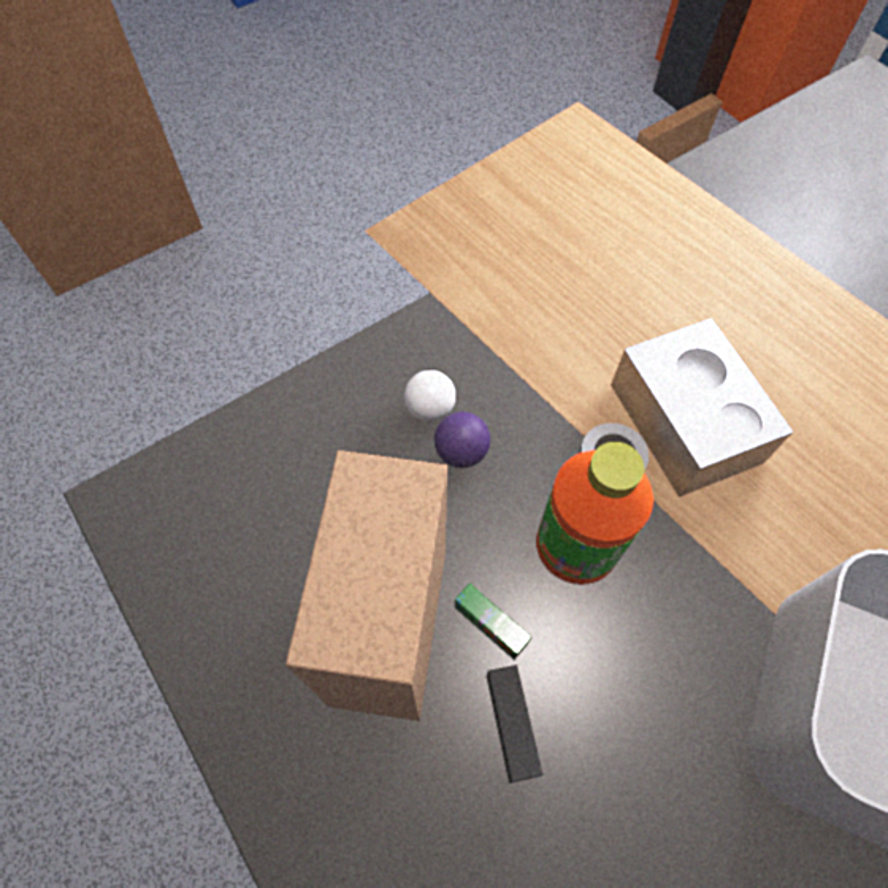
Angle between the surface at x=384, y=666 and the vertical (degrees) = 90
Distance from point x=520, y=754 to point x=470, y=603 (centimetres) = 9.7
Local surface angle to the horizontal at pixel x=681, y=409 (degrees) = 0
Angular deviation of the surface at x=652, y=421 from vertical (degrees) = 0
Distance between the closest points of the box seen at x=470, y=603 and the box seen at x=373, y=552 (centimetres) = 1.2
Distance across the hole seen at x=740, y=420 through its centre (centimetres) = 3.2
